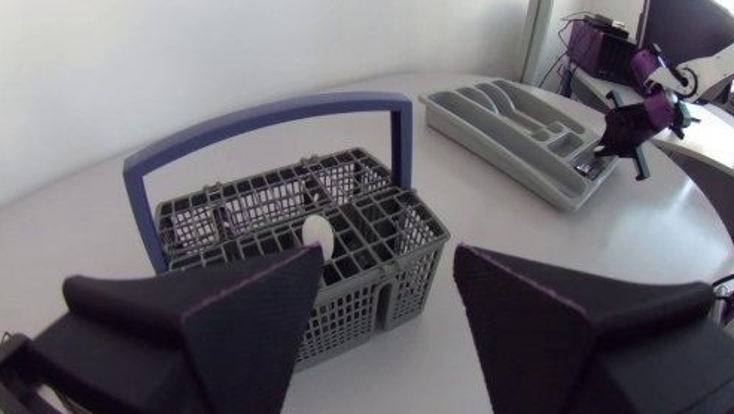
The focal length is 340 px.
Going straight from the spot at pixel (405, 338) to the white table at (536, 231) covers 10 in.
From where the picture was taken, the white table at (536, 231) is about 17 in away.
The spot at pixel (252, 37) is more remote from the camera than the spot at pixel (378, 252) by 13 in.
